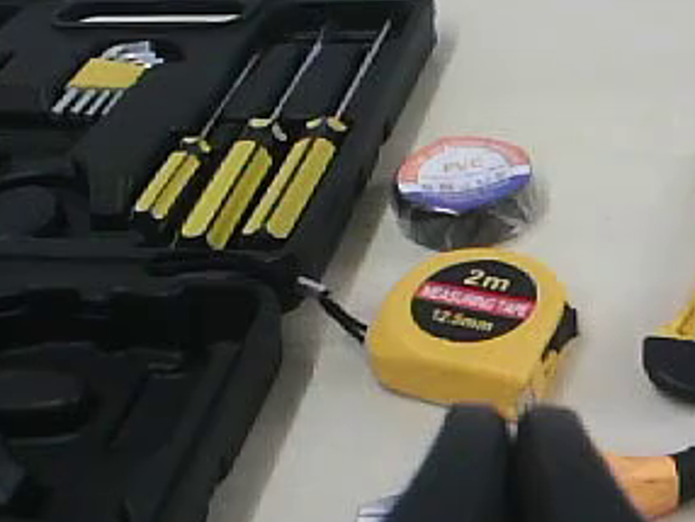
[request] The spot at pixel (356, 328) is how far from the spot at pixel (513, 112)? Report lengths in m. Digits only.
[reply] 0.157
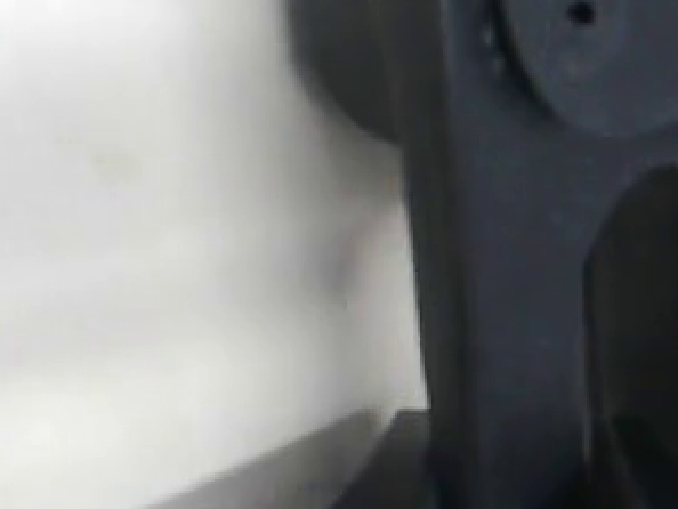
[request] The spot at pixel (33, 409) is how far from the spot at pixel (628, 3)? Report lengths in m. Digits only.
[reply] 0.063
